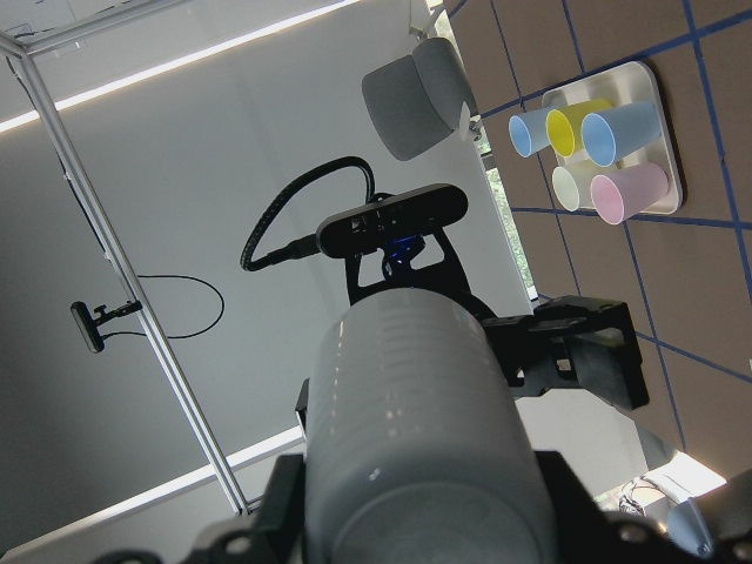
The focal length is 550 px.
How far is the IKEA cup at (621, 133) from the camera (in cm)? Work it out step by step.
Physical size ≈ 6.3 cm
Edges: (615, 108), (627, 154)
Apparent size = √((627 - 615)² + (154 - 108)²) = 48 px
Distance from the camera = focal length · physical size / apparent size = 550 · 6.3 / 48 = 72.2 cm
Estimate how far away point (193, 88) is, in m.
2.261
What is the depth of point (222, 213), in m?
2.373
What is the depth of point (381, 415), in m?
0.124
